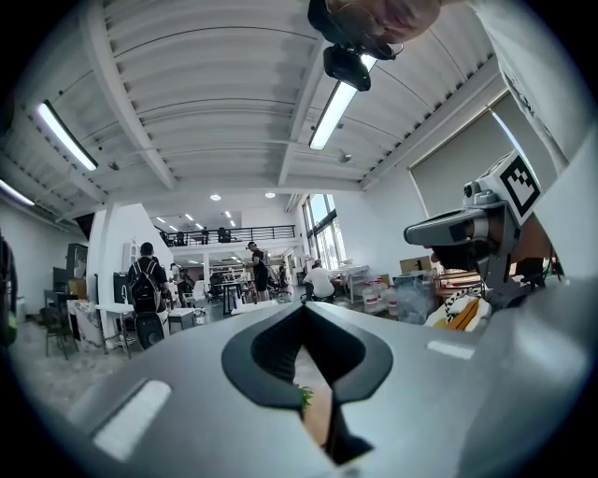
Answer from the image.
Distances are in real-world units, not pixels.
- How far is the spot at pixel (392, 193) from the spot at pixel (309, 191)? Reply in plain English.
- The 3D distance between the spot at pixel (392, 193) and the spot at pixel (309, 191) comes to 1.61 metres.
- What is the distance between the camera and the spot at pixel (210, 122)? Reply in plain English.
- The camera is separated from the spot at pixel (210, 122) by 1.16 metres.
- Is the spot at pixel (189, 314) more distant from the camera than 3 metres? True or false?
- False
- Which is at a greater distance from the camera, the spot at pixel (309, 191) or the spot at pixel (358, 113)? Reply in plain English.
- Between the spot at pixel (309, 191) and the spot at pixel (358, 113), the more distant from the lens is the spot at pixel (309, 191).
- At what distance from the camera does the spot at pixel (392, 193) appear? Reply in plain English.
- Looking through the camera, the spot at pixel (392, 193) is about 2.36 metres away.
